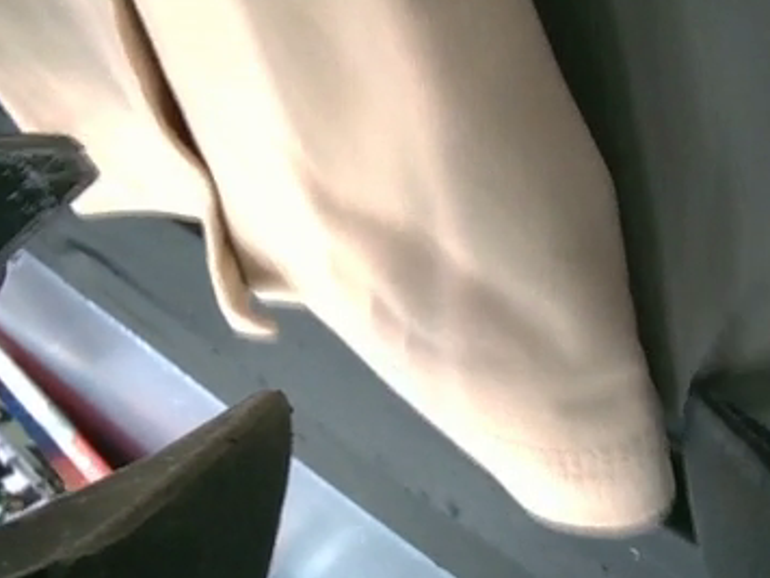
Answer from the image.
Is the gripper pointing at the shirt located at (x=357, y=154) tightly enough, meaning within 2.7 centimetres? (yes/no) No.
